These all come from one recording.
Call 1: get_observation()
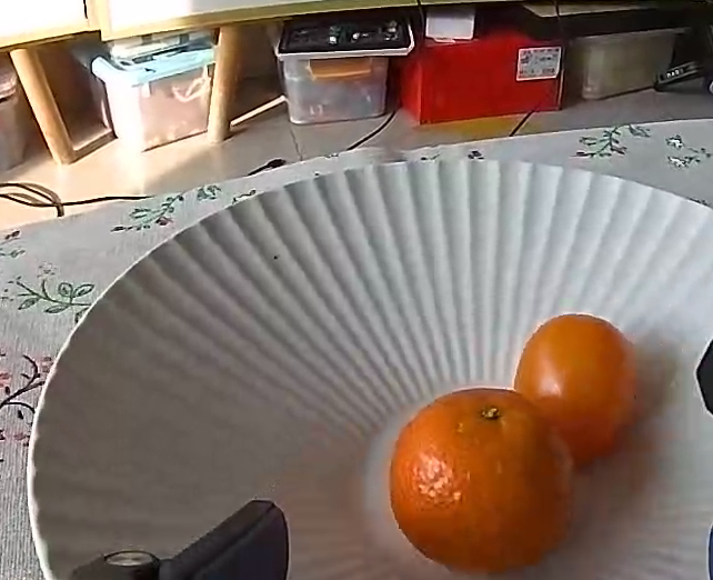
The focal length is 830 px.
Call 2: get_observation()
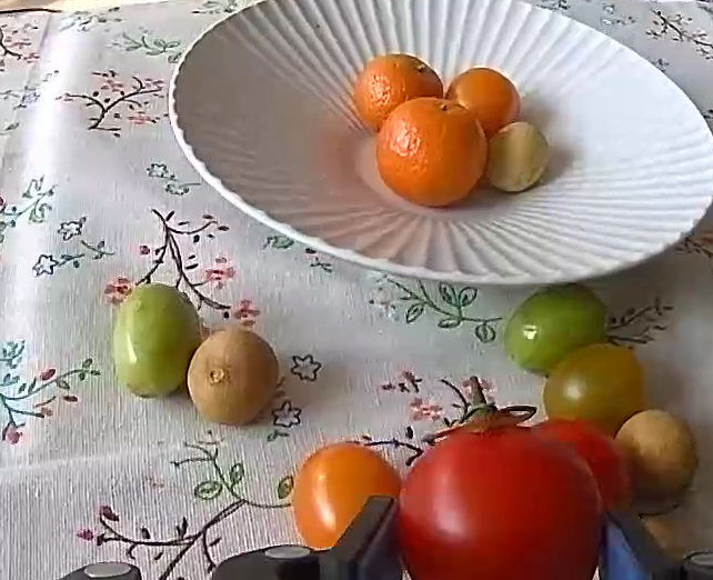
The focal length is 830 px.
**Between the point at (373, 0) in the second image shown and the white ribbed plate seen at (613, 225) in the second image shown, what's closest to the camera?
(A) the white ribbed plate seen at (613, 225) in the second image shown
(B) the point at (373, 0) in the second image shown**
(A)

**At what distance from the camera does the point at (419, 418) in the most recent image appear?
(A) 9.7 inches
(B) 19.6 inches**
(A)

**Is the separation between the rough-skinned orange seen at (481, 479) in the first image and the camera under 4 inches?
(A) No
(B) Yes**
(A)

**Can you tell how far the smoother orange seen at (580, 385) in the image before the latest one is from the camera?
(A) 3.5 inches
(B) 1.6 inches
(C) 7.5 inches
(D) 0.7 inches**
(C)

